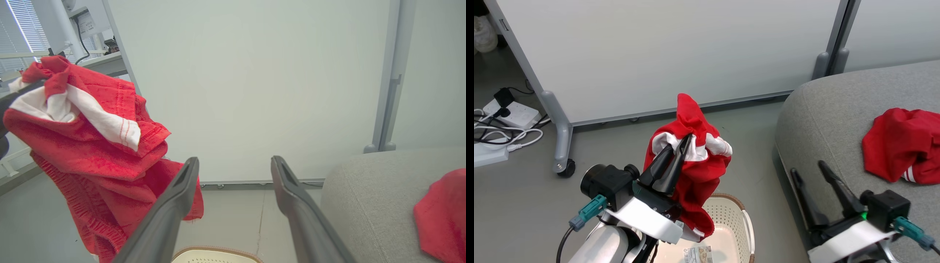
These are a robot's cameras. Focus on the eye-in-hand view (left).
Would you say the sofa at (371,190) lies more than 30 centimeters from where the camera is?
Yes.
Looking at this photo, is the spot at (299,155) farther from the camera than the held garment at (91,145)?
Yes.
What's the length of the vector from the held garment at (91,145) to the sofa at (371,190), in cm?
47.0
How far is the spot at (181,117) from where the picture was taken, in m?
0.818
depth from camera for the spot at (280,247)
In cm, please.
61.9
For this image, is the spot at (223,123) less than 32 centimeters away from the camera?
No.
